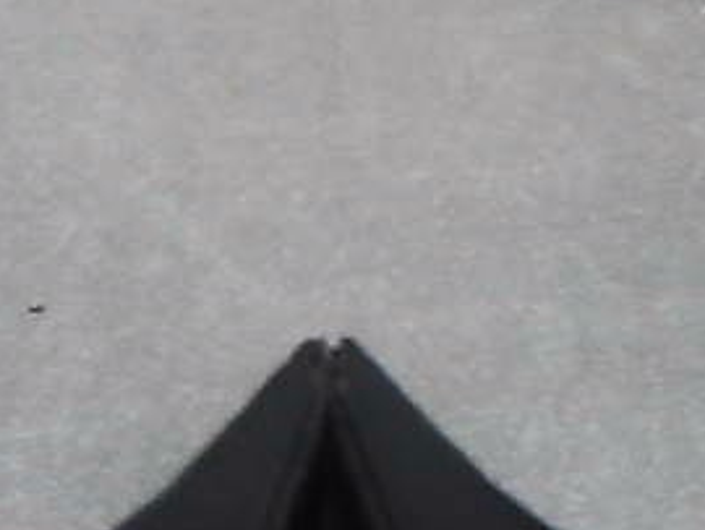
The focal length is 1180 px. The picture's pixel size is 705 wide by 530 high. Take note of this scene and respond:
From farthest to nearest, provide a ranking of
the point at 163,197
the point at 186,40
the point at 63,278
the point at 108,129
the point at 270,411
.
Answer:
the point at 186,40, the point at 108,129, the point at 163,197, the point at 63,278, the point at 270,411

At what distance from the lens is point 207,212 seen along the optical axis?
11.84 inches

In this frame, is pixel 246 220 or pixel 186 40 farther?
pixel 186 40

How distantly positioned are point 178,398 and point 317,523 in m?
0.148

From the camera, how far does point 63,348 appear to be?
268mm

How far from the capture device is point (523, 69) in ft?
1.146

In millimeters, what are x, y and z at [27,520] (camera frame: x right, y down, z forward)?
(-63, 49, 235)

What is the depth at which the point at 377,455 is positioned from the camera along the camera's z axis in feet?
0.338

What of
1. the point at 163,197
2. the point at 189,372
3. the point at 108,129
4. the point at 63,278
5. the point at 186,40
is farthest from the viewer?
the point at 186,40

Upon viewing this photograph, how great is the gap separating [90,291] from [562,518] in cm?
11.9

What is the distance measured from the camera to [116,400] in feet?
0.845

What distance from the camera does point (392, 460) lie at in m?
0.102

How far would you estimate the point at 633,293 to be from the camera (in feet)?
0.926

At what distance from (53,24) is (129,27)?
0.079ft

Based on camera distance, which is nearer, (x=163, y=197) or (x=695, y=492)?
(x=695, y=492)

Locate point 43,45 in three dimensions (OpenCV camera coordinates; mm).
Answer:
(-95, -67, 356)

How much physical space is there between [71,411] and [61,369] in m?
0.012

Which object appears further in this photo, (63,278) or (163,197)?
(163,197)

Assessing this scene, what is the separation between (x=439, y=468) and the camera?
101 mm

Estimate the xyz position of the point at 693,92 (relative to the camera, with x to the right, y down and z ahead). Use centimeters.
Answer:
(9.8, -5.0, 34.1)

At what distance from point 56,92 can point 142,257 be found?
3.01 inches

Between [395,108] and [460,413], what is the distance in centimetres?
11.0

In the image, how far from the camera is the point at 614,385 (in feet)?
0.860
